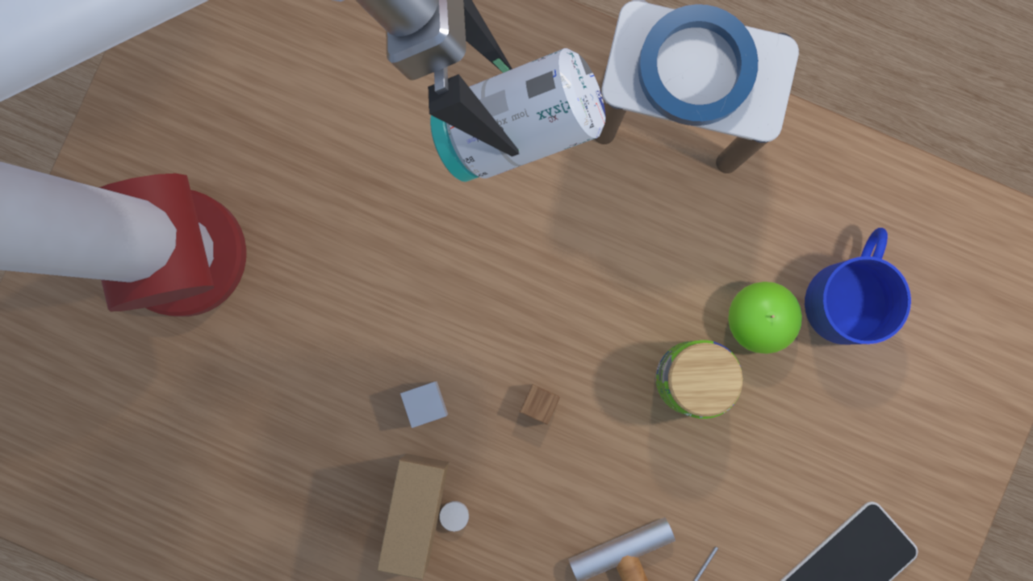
how much deeper in the frame is the mug at pixel (859, 297) than the jar at pixel (528, 114)
(A) 1.2 feet
(B) 2.1 feet
(C) 0.7 feet
(A) 1.2 feet
how much deeper in the frame is the cube at pixel (539, 404) than the surface at (59, 232)
(A) 1.9 feet
(B) 0.5 feet
(C) 0.8 feet
(D) 1.3 feet
(D) 1.3 feet
how much deeper in the frame is the surface at (519, 178) than the surface at (669, 85)
(A) 0.4 feet
(B) 2.2 feet
(C) 0.7 feet
(D) 1.2 feet
(C) 0.7 feet
